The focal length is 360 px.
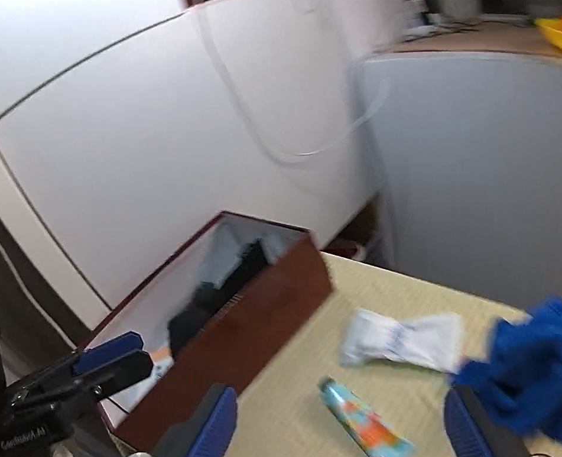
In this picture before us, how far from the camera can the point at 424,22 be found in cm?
81.6

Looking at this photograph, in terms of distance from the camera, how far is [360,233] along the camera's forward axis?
2.967 ft

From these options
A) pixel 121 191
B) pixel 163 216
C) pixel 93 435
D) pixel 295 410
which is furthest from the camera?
pixel 93 435

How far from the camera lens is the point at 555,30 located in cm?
41.8

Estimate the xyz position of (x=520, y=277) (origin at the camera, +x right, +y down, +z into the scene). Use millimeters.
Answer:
(532, 94, 685)

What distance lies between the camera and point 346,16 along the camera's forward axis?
2.173ft

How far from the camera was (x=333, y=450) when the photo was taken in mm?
289

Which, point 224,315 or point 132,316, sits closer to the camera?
point 224,315

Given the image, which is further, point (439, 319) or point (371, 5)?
point (371, 5)

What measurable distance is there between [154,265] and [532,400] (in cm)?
48.8

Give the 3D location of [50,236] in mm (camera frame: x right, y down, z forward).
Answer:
(-292, -4, 394)

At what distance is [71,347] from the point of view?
0.432m

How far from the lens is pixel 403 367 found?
33.1cm

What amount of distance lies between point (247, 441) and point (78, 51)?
1.651 feet

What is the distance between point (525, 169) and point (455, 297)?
0.360 metres

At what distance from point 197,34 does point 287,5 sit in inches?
7.52

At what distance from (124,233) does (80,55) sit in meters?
0.250

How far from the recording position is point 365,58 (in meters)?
0.693

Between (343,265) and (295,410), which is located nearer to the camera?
(295,410)

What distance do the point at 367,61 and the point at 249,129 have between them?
0.300 meters

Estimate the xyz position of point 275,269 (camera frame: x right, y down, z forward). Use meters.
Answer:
(-0.006, 0.044, 0.389)

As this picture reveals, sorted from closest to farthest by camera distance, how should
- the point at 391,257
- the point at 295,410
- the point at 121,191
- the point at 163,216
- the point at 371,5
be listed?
the point at 295,410
the point at 121,191
the point at 163,216
the point at 371,5
the point at 391,257

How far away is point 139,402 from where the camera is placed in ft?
0.980
